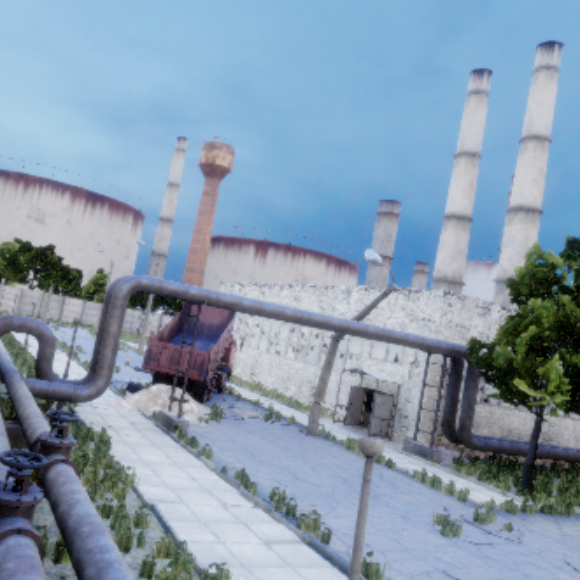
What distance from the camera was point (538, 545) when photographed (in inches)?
653

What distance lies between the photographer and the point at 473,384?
90.0ft

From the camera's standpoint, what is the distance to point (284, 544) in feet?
39.2

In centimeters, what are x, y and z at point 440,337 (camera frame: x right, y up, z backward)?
(715, -231, -2928)

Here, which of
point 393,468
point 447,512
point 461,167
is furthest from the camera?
point 461,167

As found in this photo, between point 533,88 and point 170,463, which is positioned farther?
point 533,88

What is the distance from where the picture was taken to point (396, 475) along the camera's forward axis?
21.6 meters

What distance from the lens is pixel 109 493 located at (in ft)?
40.4

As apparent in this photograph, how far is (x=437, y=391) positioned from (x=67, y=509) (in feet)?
78.3

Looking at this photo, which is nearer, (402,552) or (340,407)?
(402,552)

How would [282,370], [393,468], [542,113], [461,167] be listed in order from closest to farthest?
[393,468] < [282,370] < [542,113] < [461,167]

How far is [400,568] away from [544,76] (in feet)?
162

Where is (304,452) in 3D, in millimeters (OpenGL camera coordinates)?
(364, -6222, -21946)

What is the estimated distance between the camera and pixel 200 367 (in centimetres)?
2592

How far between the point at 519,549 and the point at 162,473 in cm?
947

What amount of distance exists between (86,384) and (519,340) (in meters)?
16.4

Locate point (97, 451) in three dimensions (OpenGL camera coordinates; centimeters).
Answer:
(-509, -422, -1415)

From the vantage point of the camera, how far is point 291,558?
1128 cm

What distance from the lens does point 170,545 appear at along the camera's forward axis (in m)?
9.73

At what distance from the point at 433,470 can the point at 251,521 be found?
1355 cm

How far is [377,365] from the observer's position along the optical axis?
32.0 m

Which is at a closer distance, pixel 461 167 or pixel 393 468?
pixel 393 468

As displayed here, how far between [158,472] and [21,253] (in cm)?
6826
